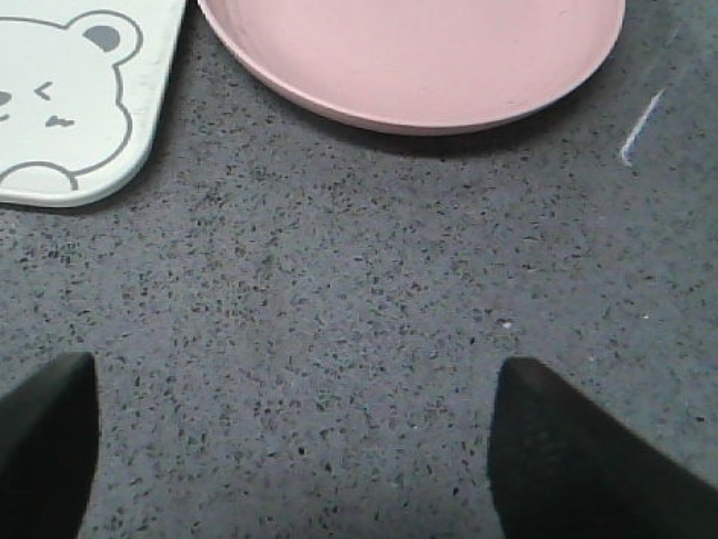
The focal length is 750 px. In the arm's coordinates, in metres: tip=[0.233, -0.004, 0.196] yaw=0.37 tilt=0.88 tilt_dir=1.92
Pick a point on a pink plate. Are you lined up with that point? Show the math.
Pink plate: at (400, 6)
Spot straight below the gripper: (279, 528)
Error right in the image ≈ 0.053 m
Error up in the image ≈ 0.236 m
Image right, in the arm's axes = (cos(yaw), sin(yaw)) = (cos(0.37), sin(0.37)) = (0.932, 0.362)
Image up, in the arm's axes = (-sin(yaw), cos(yaw)) = (-0.362, 0.932)
Move = error right × image right + error up × image up = 0.053 × (0.932, 0.362) + 0.236 × (-0.362, 0.932) = (-0.036, 0.239) m
Goal = tip + move = (0.233, -0.004) + (-0.036, 0.239) = (0.197, 0.235) m
Length of the move = √((-0.036)² + 0.239²) = 0.242 m
Lined up (within 0.02 m)? 0.242 ≥ 0.02, so no
